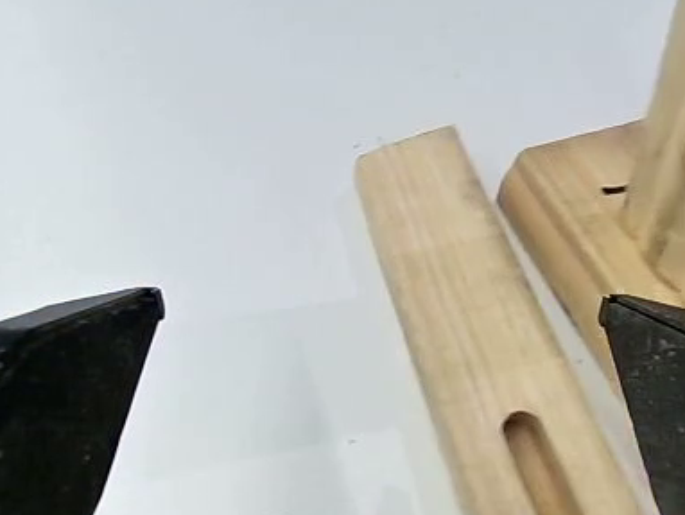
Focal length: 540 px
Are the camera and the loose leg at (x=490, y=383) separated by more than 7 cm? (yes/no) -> Yes
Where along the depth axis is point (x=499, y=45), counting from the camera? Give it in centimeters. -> 24 cm
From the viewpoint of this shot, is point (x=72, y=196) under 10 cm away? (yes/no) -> No
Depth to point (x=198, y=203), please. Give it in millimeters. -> 189 mm
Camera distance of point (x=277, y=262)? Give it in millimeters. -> 177 mm
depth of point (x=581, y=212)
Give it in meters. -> 0.15 m
